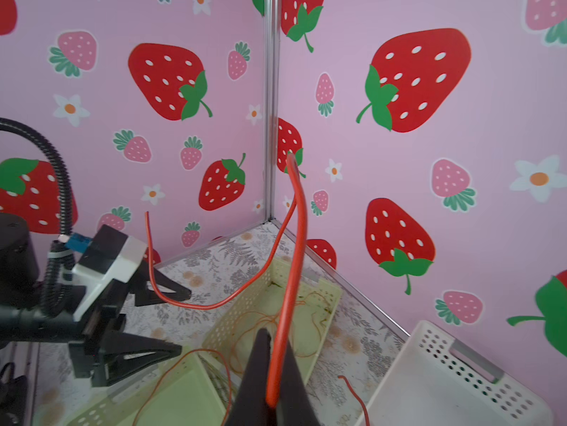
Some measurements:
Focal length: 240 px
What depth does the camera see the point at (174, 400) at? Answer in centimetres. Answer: 45.7 centimetres
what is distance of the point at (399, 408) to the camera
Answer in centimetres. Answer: 47.7 centimetres
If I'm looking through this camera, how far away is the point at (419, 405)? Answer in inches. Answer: 19.0 inches
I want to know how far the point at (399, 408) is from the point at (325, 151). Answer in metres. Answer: 0.561 metres
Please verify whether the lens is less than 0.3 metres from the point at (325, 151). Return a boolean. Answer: false
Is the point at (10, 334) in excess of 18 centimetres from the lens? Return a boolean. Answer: true
